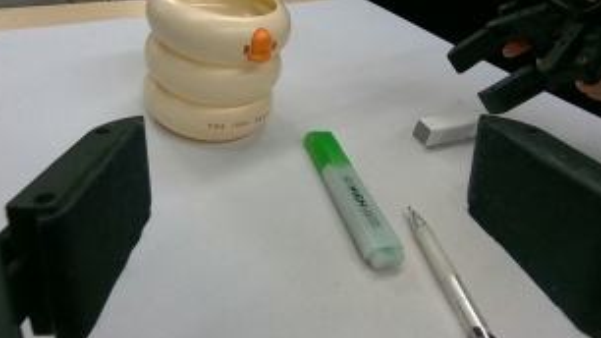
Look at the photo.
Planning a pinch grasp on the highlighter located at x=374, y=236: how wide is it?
2.4 centimeters
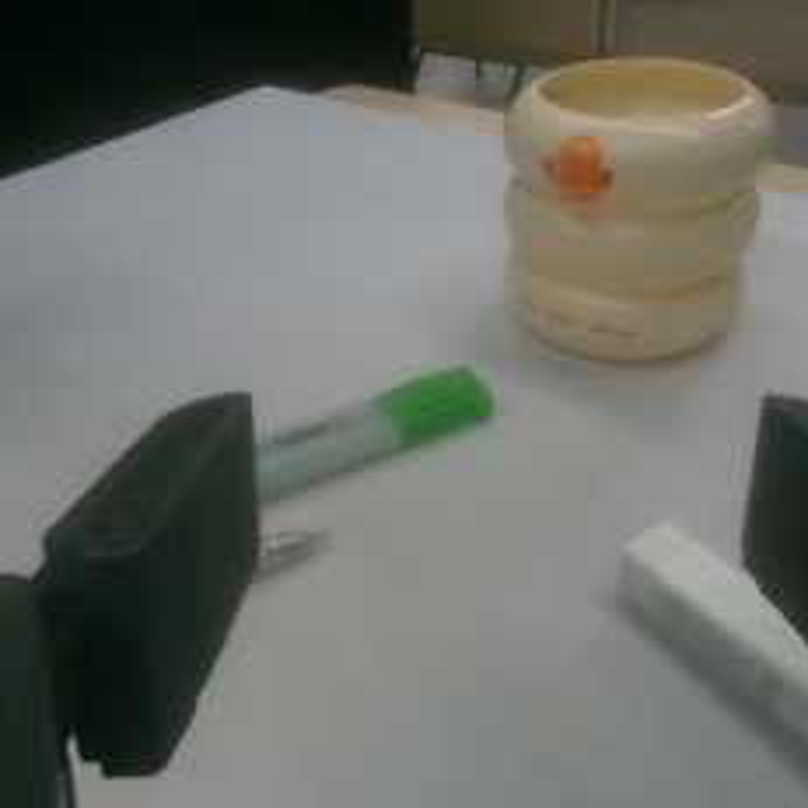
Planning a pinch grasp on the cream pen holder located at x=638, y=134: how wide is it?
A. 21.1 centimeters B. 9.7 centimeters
B
